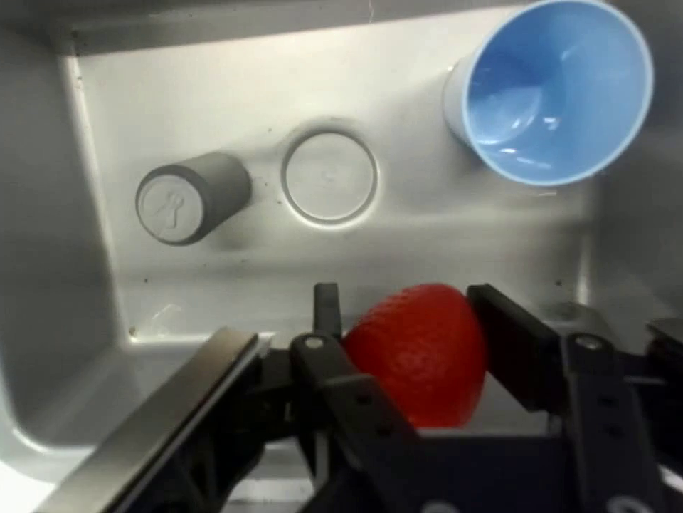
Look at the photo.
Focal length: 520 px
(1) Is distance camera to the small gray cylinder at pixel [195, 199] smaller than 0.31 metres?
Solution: Yep.
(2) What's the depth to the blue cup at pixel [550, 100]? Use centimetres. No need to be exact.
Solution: Estimated at 20 centimetres.
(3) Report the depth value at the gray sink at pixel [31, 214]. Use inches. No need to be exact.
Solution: The gray sink at pixel [31, 214] sits about 8 inches away.
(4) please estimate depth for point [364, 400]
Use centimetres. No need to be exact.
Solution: It's about 10 centimetres away.
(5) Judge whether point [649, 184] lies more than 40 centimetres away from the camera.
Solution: Nope.
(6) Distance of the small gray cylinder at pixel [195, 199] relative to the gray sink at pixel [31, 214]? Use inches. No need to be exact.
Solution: Around 3 inches, point to point.
